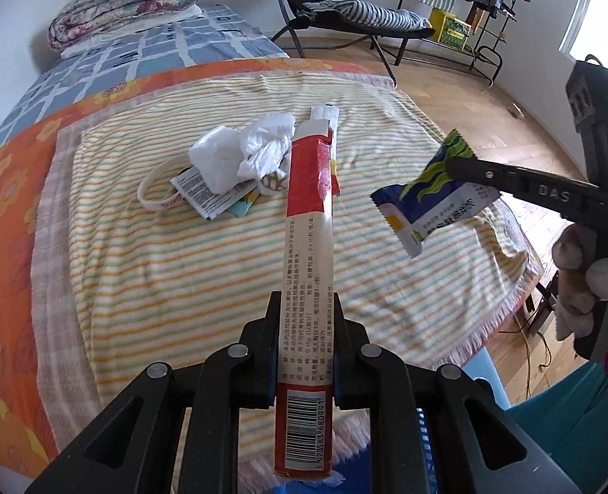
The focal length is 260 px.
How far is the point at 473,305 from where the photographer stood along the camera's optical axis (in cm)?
23.8

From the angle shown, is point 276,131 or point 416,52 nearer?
point 276,131

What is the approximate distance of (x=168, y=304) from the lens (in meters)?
0.191

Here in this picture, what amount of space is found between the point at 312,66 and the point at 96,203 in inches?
20.10

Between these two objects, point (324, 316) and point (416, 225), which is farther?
point (416, 225)

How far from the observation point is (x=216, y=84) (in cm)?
34.7

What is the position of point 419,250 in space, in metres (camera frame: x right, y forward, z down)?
(0.099, 0.211, 0.004)

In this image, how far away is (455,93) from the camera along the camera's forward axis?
1358mm

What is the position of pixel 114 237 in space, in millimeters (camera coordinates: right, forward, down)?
(-180, 205, -6)

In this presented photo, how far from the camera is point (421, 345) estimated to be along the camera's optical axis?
210mm

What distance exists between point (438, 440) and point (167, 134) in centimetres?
36.4

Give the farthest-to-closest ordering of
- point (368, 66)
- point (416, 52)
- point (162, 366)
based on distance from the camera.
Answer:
point (416, 52)
point (368, 66)
point (162, 366)

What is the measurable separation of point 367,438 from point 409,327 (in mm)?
106

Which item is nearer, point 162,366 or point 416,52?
point 162,366

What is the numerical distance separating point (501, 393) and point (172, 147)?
0.855 m

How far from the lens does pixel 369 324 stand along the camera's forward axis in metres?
0.214

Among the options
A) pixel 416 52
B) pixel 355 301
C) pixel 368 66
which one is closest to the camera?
pixel 355 301

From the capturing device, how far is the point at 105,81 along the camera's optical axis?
0.422m

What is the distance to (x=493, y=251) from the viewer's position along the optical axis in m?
0.288

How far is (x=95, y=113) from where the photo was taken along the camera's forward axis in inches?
11.10

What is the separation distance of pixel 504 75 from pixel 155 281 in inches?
128.77

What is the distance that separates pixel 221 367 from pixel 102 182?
11.14 inches

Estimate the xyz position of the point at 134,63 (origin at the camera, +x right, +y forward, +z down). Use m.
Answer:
(-0.462, 0.475, -0.490)
